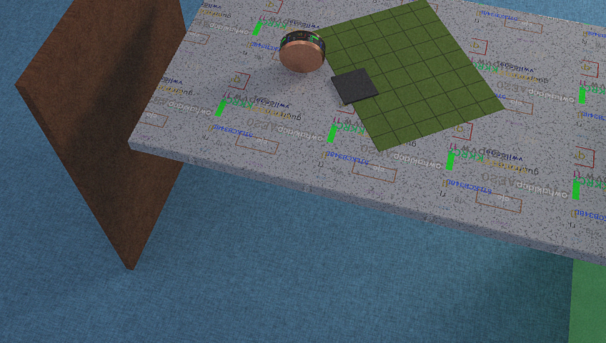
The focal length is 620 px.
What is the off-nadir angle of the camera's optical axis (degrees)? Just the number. 33
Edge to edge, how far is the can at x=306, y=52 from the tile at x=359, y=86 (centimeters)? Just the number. 3
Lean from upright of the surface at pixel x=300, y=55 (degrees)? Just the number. 0
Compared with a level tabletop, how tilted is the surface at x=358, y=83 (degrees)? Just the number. 0
